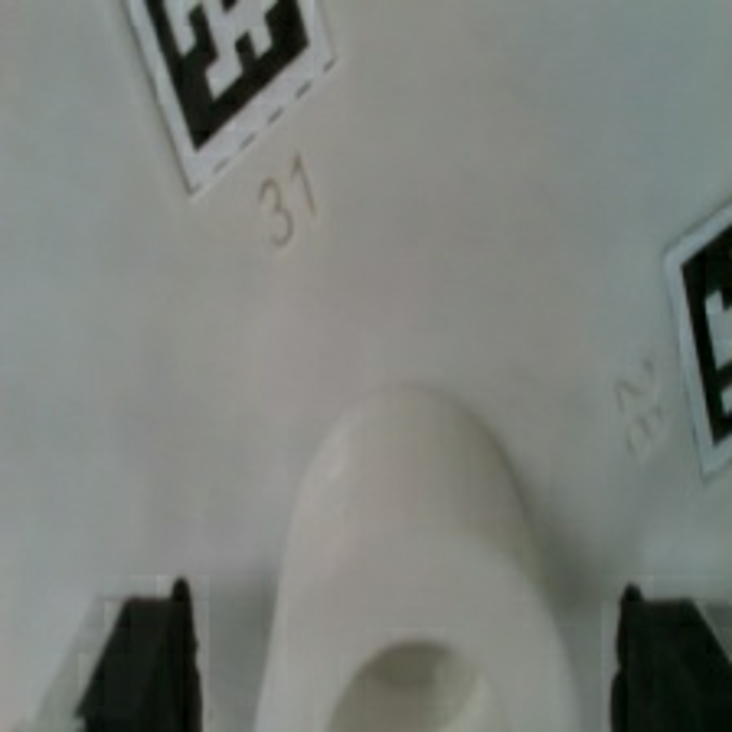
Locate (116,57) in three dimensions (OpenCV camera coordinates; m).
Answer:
(-0.040, -0.027, 0.081)

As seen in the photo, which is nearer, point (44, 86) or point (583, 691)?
point (44, 86)

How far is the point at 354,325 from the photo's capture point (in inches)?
3.55

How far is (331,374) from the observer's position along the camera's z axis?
0.299ft

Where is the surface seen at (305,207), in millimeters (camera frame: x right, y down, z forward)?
(-11, -14, 87)

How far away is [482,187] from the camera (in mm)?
87

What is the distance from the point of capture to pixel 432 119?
0.276 feet

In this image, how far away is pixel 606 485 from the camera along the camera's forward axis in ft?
0.311

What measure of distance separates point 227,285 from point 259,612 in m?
0.037

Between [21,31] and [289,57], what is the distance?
4.1cm

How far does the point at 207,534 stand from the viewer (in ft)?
0.323

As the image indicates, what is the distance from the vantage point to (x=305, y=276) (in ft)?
0.292

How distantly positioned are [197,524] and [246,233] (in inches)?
1.32

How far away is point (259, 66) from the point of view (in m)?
0.082

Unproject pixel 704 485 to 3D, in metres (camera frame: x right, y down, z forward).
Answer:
(0.061, 0.013, 0.094)

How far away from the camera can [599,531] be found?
0.097 metres

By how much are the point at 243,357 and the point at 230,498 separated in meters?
0.016

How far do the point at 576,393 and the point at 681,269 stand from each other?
20mm

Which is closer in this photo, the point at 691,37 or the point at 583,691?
the point at 691,37
